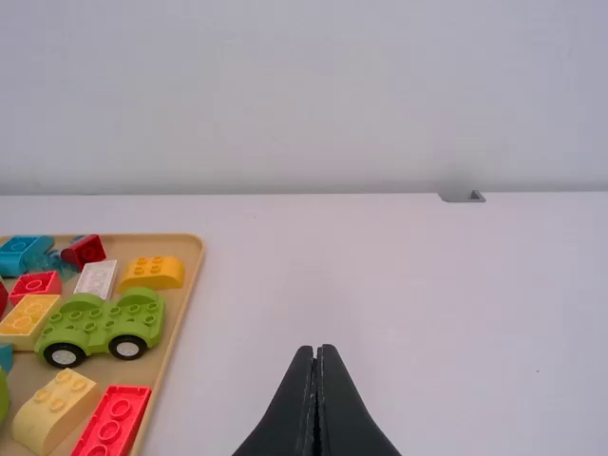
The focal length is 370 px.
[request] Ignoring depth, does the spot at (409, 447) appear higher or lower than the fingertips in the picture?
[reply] The spot at (409, 447) is lower in the picture.
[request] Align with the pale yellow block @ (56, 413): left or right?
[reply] That's left.
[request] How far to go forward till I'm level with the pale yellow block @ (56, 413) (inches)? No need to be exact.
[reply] Approx. 4 in.
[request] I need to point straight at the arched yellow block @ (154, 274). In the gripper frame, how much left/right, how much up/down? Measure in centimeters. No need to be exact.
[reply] Move 16 cm left and 13 cm down.
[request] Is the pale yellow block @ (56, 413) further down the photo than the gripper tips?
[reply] Yes.
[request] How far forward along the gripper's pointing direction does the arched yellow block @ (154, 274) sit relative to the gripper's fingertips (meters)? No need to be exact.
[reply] Around 0.25 m to go.
